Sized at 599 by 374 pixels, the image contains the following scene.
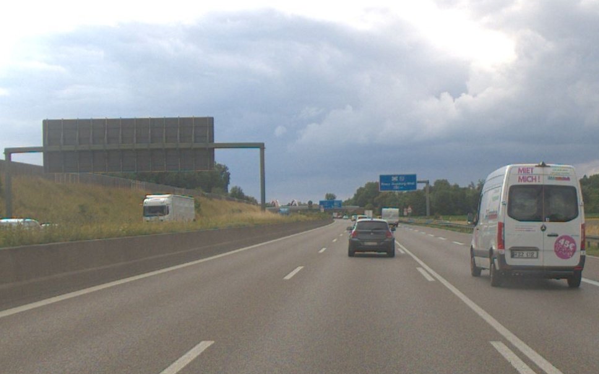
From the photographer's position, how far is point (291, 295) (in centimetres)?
1911

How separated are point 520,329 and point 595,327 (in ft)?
3.93

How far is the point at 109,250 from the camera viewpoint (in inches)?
982

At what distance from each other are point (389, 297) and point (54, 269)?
685cm

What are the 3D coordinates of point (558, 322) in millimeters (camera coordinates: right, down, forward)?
(3805, 1896, 14391)

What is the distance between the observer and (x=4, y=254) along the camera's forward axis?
18.0m

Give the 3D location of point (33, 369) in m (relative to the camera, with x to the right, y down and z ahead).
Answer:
(-2.64, 1.74, 10.19)

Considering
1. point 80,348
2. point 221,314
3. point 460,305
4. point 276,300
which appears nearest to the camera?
point 80,348

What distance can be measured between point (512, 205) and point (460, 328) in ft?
23.7

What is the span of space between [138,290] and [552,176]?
28.7ft

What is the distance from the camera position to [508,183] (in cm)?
2084

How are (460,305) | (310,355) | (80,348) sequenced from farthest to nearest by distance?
(460,305) > (80,348) > (310,355)

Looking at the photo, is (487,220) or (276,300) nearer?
(276,300)

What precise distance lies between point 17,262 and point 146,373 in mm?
9451

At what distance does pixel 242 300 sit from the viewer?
1813cm

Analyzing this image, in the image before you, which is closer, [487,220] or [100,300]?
[100,300]

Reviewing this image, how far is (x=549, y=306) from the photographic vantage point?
55.1 feet

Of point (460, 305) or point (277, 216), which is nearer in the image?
point (460, 305)

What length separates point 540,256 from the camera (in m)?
20.3

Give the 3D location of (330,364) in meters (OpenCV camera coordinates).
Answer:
(0.32, 1.75, 10.27)

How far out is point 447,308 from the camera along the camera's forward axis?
53.6 ft

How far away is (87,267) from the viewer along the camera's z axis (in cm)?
2299

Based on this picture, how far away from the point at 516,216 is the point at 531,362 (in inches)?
408
